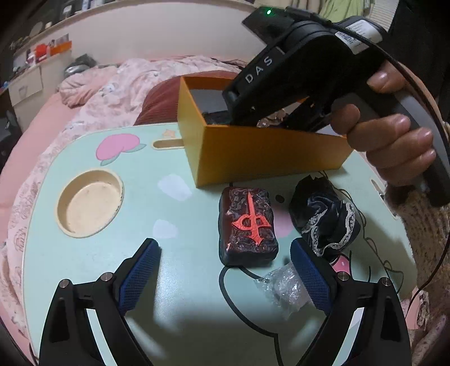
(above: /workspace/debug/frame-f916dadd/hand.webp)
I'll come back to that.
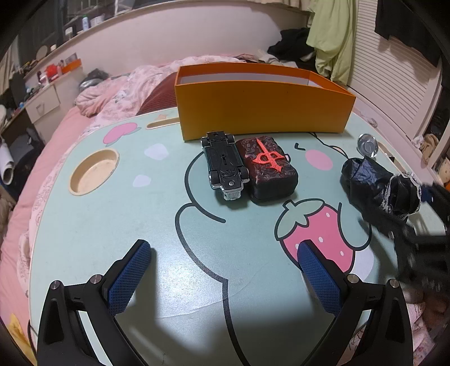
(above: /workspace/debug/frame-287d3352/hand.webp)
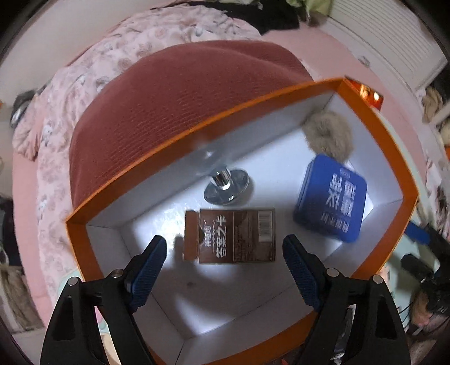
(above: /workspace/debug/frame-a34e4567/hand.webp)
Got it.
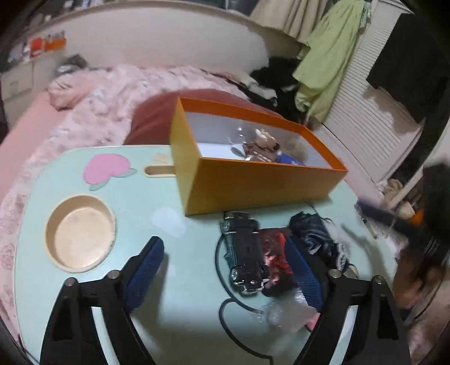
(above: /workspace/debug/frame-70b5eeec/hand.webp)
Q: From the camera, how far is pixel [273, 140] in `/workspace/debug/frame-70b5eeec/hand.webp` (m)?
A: 0.253 m
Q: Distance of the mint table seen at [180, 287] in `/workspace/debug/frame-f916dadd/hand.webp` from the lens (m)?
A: 0.106 m
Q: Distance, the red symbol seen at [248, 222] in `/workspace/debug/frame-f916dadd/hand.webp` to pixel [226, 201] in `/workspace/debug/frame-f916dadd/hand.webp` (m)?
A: 0.024 m
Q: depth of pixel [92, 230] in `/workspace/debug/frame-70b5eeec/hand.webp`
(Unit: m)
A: 0.125 m
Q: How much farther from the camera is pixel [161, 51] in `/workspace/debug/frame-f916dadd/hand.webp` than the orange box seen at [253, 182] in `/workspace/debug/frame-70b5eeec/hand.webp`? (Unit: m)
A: 0.696 m
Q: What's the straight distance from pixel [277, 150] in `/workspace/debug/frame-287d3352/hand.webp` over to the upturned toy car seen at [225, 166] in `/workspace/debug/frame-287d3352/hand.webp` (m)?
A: 0.045 m
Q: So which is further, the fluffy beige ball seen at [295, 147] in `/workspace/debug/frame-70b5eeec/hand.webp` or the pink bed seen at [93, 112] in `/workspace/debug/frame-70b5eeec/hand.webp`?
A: The pink bed
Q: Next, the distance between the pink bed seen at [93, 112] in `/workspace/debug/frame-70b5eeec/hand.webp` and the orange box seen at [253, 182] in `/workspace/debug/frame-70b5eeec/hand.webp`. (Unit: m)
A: 0.555 m
